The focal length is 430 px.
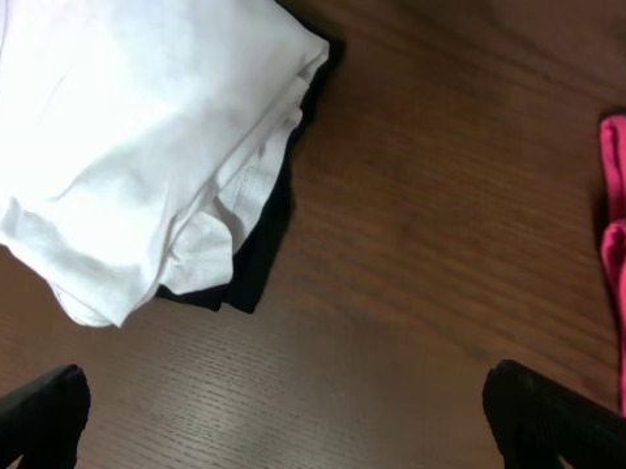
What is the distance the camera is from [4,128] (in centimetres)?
21.2

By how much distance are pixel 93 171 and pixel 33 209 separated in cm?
4.5

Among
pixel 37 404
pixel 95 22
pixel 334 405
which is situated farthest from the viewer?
pixel 334 405

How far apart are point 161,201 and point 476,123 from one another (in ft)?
0.723

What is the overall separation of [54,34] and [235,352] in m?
0.218

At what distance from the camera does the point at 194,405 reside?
0.961ft

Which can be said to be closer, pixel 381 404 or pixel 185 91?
pixel 185 91

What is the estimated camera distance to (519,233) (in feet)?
0.991

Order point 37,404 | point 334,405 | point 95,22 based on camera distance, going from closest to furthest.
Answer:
point 37,404, point 95,22, point 334,405

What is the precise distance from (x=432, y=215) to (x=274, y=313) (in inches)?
5.11

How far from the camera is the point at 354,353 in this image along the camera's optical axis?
29.7 cm

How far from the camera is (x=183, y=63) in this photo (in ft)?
0.691

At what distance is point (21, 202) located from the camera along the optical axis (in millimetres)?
225

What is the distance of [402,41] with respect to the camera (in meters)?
0.304

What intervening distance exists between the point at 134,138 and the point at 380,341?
0.204 metres

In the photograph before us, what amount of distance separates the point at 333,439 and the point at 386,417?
0.132 ft

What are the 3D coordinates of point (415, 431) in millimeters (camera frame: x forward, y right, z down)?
(296, 71, 137)

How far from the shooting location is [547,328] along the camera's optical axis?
300mm

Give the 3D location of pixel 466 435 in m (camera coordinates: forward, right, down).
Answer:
(0.297, 0.105, 0.139)

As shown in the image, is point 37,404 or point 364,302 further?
point 364,302

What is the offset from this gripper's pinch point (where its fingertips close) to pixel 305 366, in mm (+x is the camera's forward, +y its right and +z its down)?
(201, 1, 58)

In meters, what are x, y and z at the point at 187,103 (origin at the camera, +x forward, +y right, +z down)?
(0.214, -0.065, -0.067)

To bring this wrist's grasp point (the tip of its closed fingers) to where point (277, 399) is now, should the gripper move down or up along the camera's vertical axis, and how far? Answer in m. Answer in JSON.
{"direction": "down", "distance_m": 0.081}

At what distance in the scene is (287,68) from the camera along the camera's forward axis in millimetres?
225

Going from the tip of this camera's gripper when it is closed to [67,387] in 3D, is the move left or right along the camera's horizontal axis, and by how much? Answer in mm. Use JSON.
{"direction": "left", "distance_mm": 44}

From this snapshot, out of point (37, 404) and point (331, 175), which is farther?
point (331, 175)

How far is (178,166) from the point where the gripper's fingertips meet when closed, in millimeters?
157
